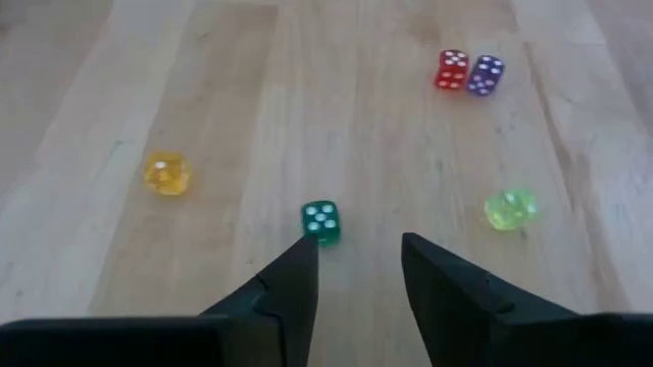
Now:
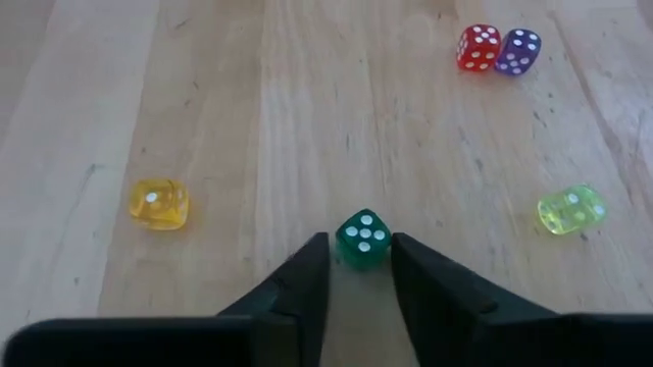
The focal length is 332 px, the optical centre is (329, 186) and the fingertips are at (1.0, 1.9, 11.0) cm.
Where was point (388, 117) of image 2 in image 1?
[367, 123]
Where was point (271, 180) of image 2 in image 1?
[261, 165]
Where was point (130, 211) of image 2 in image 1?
[143, 176]
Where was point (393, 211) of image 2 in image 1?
[359, 199]
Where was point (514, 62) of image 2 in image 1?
[480, 83]
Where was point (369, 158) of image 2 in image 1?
[347, 155]
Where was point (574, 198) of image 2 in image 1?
[512, 197]
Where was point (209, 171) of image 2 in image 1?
[210, 153]
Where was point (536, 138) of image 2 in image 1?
[494, 149]
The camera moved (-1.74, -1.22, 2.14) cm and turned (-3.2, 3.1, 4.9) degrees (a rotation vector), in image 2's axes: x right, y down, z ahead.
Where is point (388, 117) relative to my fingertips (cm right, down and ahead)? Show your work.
Same point in image 1: (367, 123)
Lens distortion: small
Without the rotation = (367, 123) rotated by (3.2, -3.1, -4.9) degrees = (343, 102)
Parallax in x = 343 - 388 = -45 px
Pixels from centre = 343 - 329 = 14 px
Depth = (focal length * move right - pixels from centre * move ahead) / parallax = (332 * (-1.74) - 14 * 2.14) / (-45) = (-577.68 - 29.96) / (-45) = -607.64 / (-45) = 13.5 cm
Right of the camera = (x - centre x) * depth / focal length = (388 - 329) * 13.5 / 332 = 2.4 cm
Down from the camera = (y - centre y) * depth / focal length = (117 - 186) * 13.5 / 332 = -2.8 cm
From the fingertips = (right, down, depth) - fingertips = (2.4, -2.8, 13.5) - (1.0, 1.9, 11.0) = (1.4, -4.7, 2.5) cm
Between the fingers? no
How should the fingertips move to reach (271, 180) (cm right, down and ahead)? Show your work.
Same point in image 1: (261, 165)
Lens distortion: small
Without the rotation = (261, 165) rotated by (3.2, -3.1, -4.9) degrees = (239, 153)
Parallax in x = 239 - 271 = -32 px
Pixels from centre = 239 - 329 = -90 px
Depth = (focal length * move right - pixels from centre * move ahead) / parallax = (332 * (-1.74) - (-90) * 2.14) / (-32) = (-577.68 - (-192.6)) / (-32) = -385.08 / (-32) = 12.0 cm
Right of the camera = (x - centre x) * depth / focal length = (271 - 329) * 12.0 / 332 = -2.1 cm
Down from the camera = (y - centre y) * depth / focal length = (180 - 186) * 12.0 / 332 = -0.2 cm
From the fingertips = (right, down, depth) - fingertips = (-2.1, -0.2, 12.0) - (1.0, 1.9, 11.0) = (-3.1, -2.1, 1.0) cm
Between the fingers? no
